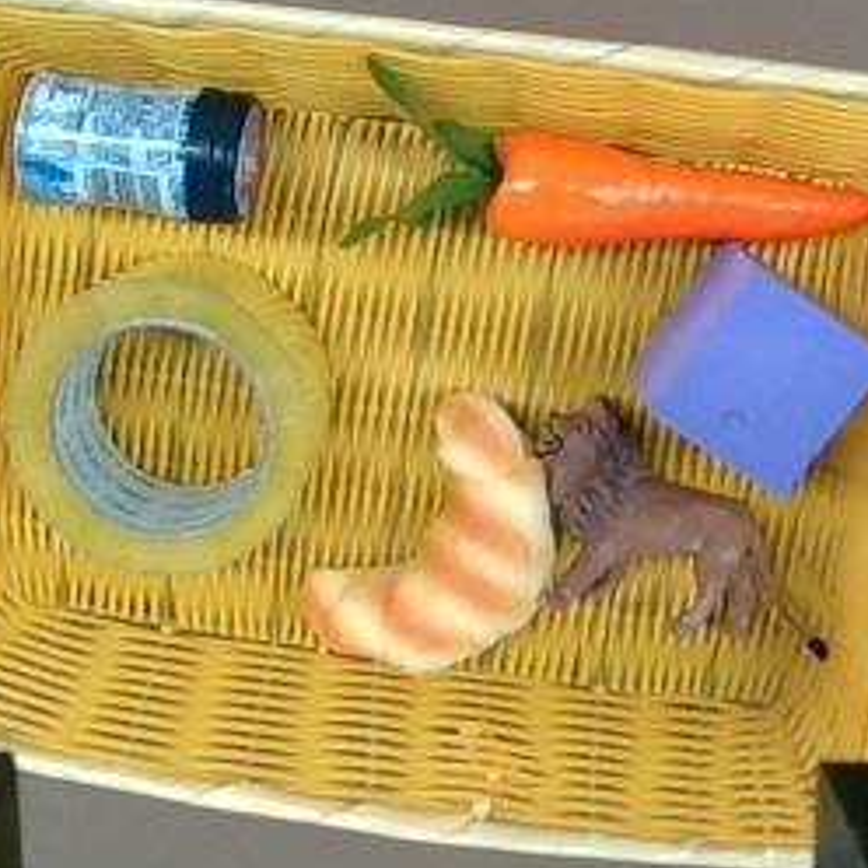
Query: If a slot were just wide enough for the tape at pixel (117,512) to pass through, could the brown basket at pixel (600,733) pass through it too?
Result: No.
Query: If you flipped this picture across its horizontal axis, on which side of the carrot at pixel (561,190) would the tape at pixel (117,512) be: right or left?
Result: Left.
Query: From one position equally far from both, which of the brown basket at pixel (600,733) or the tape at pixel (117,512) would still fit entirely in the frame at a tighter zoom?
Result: The tape.
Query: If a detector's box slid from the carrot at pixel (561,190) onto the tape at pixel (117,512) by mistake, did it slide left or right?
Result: Left.
